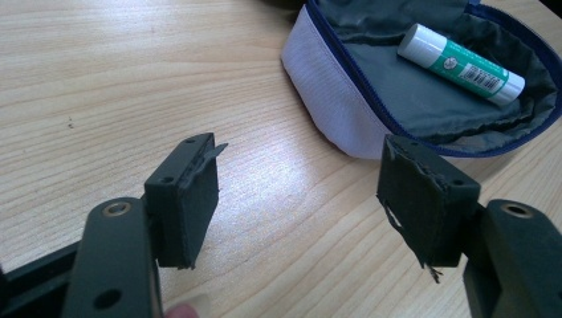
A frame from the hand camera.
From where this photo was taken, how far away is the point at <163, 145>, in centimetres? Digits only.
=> 14.3
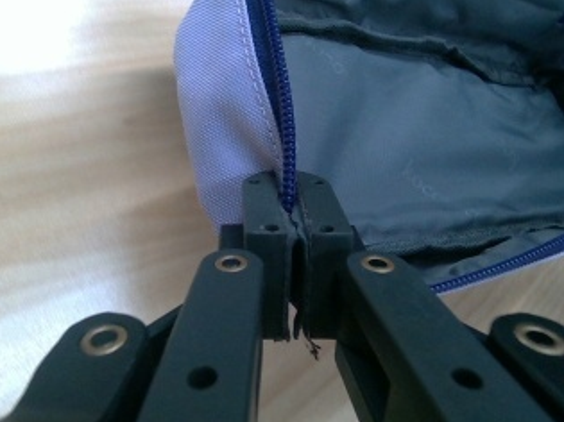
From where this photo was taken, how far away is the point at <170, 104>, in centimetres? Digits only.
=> 22.9
